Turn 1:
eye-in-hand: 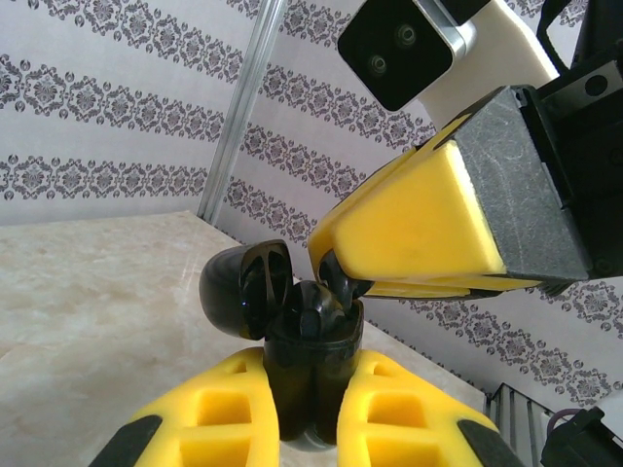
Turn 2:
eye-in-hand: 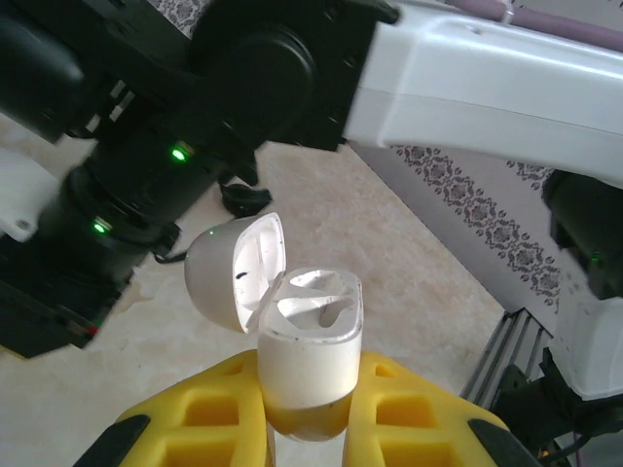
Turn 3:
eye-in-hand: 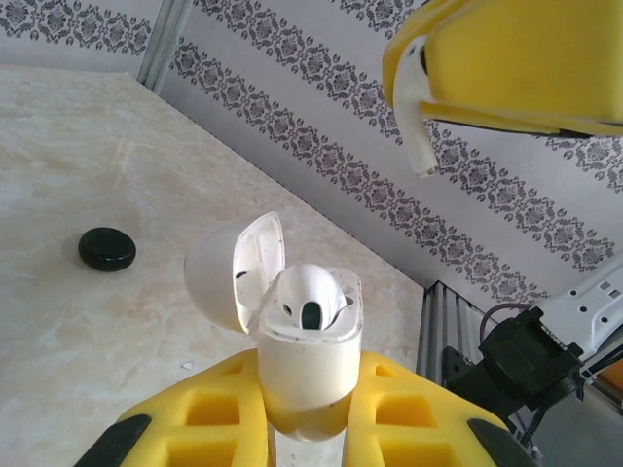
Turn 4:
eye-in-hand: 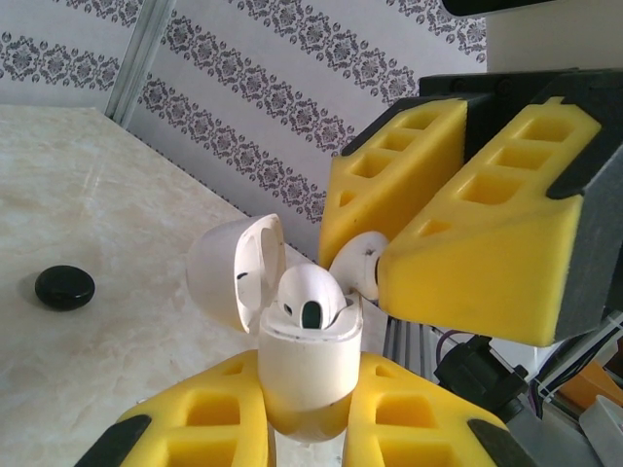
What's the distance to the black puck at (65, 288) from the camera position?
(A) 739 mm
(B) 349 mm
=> (B) 349 mm
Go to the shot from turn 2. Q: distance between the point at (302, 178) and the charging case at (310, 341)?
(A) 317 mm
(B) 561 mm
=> (B) 561 mm
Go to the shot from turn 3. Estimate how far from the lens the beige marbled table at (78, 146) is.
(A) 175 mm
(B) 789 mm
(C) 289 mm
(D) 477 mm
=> (D) 477 mm
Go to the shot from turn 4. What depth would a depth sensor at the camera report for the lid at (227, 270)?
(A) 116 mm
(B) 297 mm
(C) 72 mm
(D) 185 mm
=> (C) 72 mm
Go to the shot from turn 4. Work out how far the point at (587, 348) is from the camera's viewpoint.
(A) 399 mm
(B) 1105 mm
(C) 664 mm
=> (C) 664 mm
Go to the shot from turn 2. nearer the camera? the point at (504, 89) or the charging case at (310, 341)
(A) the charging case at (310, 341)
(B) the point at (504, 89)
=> (A) the charging case at (310, 341)
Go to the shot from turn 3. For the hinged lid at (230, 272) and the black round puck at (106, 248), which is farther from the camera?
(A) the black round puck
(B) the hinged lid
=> (A) the black round puck
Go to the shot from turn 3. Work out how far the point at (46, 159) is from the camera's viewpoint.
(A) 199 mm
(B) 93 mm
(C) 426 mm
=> (C) 426 mm
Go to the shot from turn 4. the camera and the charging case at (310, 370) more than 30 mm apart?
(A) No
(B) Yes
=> (B) Yes
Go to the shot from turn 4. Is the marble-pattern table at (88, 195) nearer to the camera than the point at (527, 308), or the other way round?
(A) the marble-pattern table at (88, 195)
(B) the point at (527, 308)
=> (B) the point at (527, 308)
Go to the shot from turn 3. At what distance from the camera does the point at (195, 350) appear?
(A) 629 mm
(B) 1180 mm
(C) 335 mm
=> (C) 335 mm
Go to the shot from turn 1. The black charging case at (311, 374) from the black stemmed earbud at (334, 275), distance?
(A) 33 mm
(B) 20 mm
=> (A) 33 mm
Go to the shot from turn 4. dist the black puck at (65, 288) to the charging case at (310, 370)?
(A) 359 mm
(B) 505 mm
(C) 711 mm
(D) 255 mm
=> (A) 359 mm
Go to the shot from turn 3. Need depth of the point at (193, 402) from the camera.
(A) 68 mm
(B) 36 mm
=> (A) 68 mm
